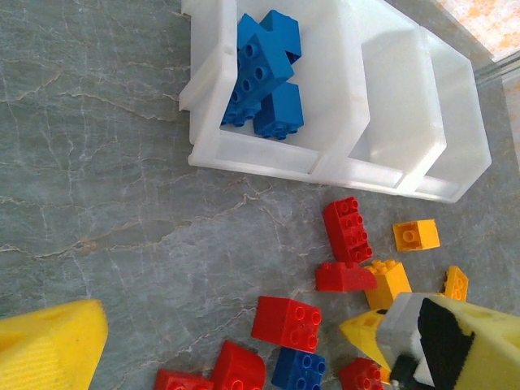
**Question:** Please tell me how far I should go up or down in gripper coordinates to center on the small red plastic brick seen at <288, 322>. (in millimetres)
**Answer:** 104 mm down

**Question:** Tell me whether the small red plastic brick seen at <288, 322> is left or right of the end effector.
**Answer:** Right

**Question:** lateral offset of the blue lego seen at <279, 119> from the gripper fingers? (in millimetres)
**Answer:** 15 mm to the right

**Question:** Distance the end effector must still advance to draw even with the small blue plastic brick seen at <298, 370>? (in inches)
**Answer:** 3.6 in

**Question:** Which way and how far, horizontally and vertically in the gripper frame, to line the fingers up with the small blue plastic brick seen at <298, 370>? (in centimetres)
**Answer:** 3.0 cm to the right, 15.4 cm down

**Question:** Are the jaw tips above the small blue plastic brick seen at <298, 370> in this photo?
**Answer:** Yes

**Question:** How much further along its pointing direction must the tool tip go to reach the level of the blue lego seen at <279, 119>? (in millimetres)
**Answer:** 194 mm

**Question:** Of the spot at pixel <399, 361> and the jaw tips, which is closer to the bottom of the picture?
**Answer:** The spot at pixel <399, 361>

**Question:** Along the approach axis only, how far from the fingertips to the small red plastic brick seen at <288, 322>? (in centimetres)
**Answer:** 9.2 cm

